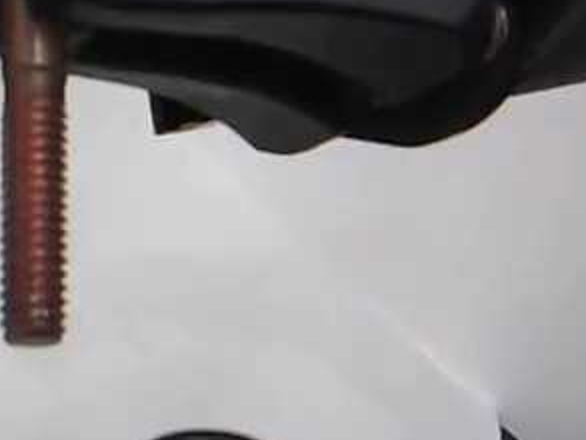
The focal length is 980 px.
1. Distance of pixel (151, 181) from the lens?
Somewhere near 25.3 in.
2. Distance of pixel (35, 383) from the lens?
Somewhere near 18.1 in.
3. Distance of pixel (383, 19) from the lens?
Somewhere near 6.2 in.
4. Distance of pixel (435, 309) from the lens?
Somewhere near 25.4 in.
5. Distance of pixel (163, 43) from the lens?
Somewhere near 6.3 in.
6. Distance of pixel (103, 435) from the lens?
Somewhere near 18.0 in.
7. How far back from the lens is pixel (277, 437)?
Roughly 20.5 in.
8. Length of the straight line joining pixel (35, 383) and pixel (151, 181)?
~8.4 in
